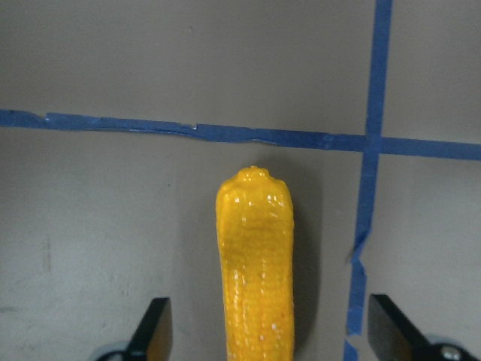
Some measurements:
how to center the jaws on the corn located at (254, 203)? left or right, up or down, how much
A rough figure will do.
left 1 centimeter, up 5 centimeters
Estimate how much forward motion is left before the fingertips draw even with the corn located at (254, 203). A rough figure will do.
roughly 2 centimeters
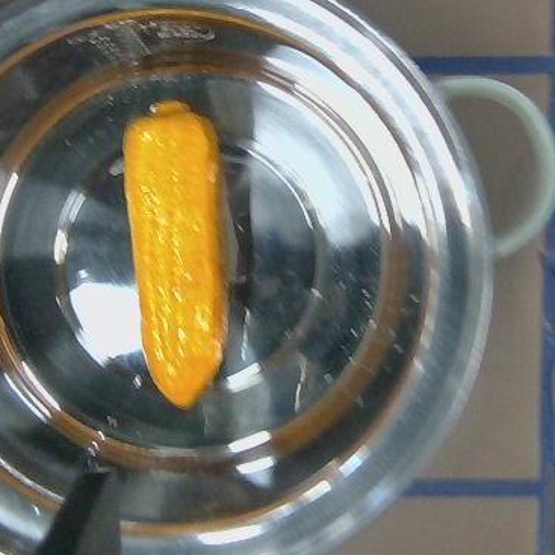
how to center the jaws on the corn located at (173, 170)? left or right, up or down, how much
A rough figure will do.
left 6 centimeters, up 7 centimeters
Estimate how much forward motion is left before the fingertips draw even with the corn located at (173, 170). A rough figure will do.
roughly 15 centimeters
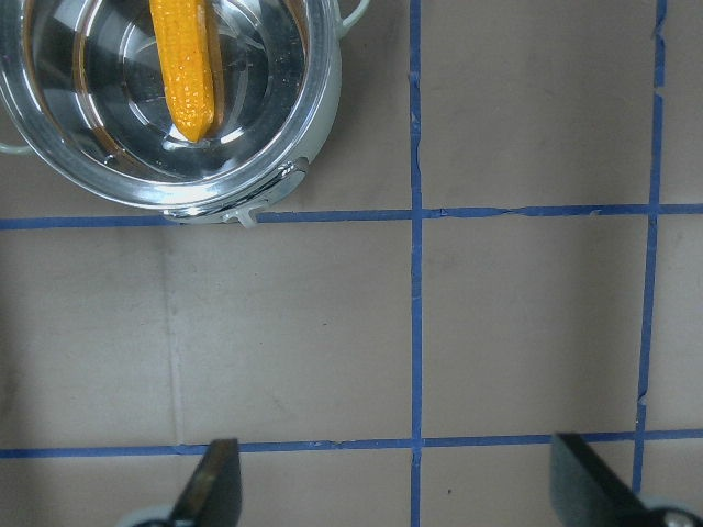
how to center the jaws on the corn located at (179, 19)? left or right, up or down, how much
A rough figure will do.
left 15 centimeters, up 22 centimeters
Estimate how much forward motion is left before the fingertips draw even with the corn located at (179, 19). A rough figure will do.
roughly 25 centimeters
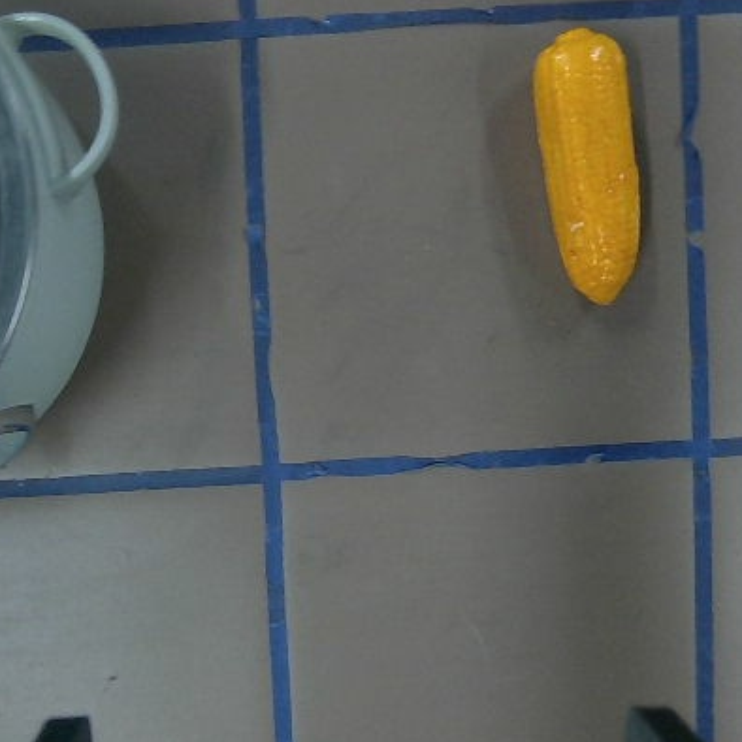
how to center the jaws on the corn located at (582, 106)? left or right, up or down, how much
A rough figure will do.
right 13 centimeters, up 19 centimeters
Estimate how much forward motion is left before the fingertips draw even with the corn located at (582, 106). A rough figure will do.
roughly 29 centimeters
